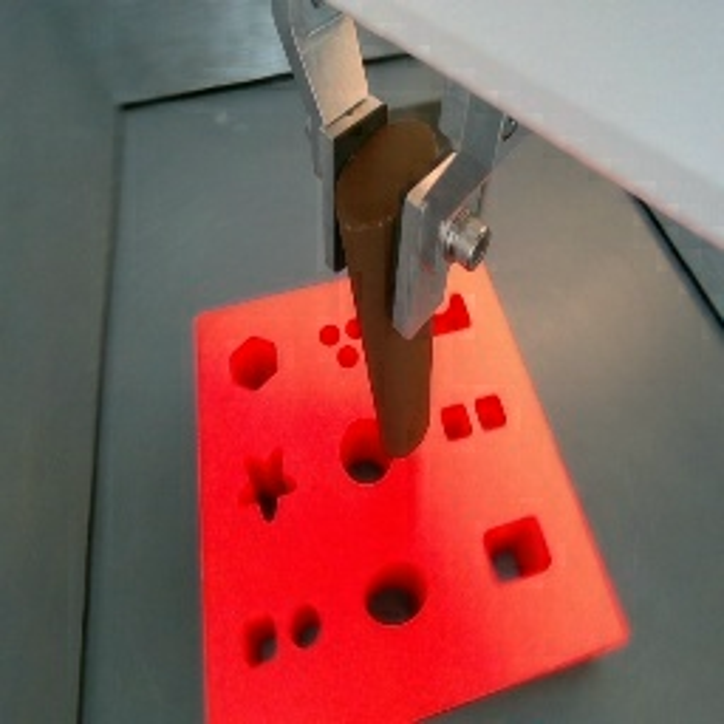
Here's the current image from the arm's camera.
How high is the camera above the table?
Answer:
The camera is 31.4 cm above the table.
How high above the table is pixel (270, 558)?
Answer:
Pixel (270, 558) is 4.9 cm above the table.
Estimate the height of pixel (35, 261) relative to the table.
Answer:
Measured up from the table, pixel (35, 261) is at 5.2 cm.
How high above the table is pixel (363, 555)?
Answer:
Pixel (363, 555) is 4.9 cm above the table.
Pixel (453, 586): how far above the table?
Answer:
Measured up from the table, pixel (453, 586) is at 4.9 cm.
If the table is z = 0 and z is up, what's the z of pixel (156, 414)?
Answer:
Measured up from the table, pixel (156, 414) is at 0.0 cm.
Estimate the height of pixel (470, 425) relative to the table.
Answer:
Measured up from the table, pixel (470, 425) is at 4.8 cm.
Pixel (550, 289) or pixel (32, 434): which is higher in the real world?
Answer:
Of pixel (550, 289) and pixel (32, 434), pixel (32, 434) is higher.
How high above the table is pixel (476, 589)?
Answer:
Pixel (476, 589) is 4.9 cm above the table.
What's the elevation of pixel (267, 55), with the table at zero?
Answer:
Relative to the table, the height of pixel (267, 55) is 2.0 cm.
